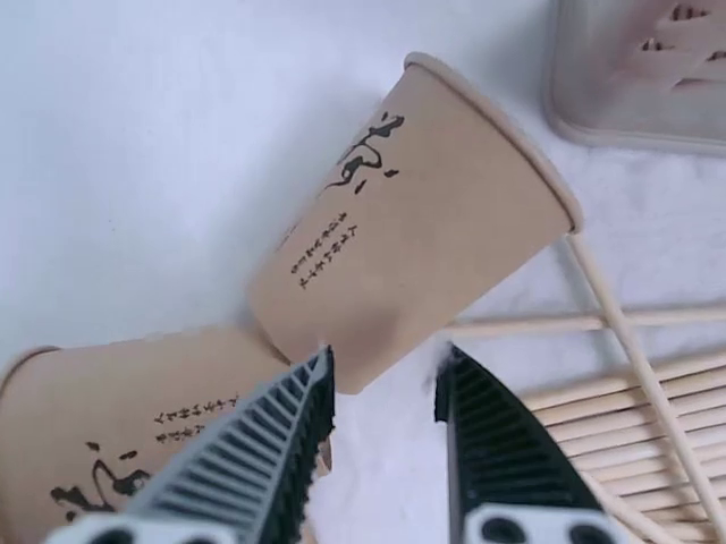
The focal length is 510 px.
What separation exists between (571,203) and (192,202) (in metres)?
0.152

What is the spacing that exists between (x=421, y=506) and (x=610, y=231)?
12.5 cm

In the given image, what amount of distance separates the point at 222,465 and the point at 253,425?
0.033ft

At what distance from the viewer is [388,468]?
0.194m

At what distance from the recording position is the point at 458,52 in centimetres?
20.5

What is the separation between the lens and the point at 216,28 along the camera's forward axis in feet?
0.710

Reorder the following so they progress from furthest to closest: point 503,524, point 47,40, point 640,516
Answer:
point 47,40
point 640,516
point 503,524

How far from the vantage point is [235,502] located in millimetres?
84

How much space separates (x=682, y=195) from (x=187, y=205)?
0.630 ft

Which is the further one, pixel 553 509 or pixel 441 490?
pixel 441 490

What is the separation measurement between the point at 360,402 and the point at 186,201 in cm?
10.8

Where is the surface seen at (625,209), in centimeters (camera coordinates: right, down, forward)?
(9.8, -2.3, 19.2)

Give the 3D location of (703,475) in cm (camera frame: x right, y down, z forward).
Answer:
(12.0, 7.2, 18.0)

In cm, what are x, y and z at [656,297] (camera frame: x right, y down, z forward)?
(10.8, 0.9, 18.9)

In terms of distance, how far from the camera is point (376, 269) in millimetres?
138

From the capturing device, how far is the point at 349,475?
0.642ft

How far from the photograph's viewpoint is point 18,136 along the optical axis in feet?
0.729

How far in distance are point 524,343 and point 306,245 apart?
96 mm

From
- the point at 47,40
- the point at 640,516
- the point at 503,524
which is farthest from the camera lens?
the point at 47,40

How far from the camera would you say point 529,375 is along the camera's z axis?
7.54 inches

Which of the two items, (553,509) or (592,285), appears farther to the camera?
(592,285)

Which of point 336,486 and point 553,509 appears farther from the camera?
point 336,486

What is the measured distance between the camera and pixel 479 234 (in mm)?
126
